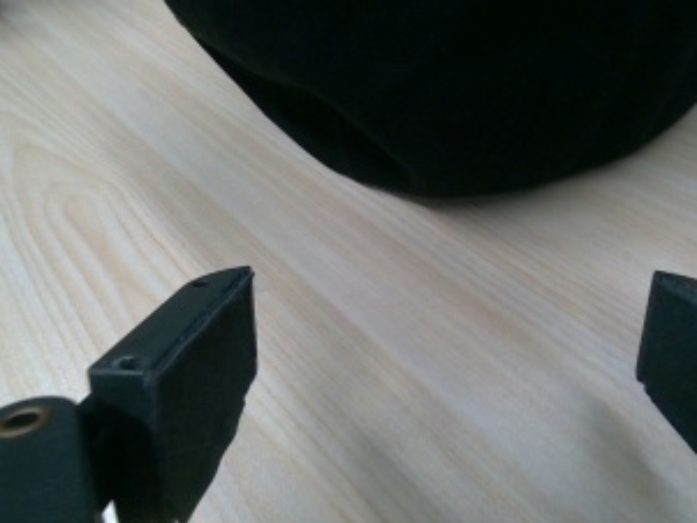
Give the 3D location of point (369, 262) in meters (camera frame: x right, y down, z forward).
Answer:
(0.006, 0.000, 0.146)

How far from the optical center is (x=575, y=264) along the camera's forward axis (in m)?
0.130

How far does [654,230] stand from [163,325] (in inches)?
4.90

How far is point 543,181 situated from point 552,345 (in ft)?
0.167

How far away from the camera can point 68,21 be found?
294 mm

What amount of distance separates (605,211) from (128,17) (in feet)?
0.876

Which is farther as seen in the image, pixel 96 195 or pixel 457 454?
pixel 96 195

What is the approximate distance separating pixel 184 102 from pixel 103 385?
0.178m

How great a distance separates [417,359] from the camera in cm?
12.4

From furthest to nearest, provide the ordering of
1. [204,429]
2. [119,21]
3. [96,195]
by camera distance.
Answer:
1. [119,21]
2. [96,195]
3. [204,429]

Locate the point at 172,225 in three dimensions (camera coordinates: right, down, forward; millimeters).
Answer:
(-58, -12, 173)

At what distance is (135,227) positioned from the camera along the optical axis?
0.581 ft

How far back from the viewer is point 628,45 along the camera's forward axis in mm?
101

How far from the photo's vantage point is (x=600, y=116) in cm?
11.8

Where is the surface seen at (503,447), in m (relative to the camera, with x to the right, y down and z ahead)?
(0.034, 0.041, 0.107)

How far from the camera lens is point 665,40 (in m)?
0.103

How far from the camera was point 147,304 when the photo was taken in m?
0.155

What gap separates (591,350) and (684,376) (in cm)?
4.0

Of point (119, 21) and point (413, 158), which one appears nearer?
point (413, 158)

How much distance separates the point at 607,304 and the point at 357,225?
2.92 inches

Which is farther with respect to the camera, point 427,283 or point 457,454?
point 427,283

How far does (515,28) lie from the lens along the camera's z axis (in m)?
0.096

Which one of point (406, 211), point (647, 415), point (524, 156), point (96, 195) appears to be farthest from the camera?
point (96, 195)
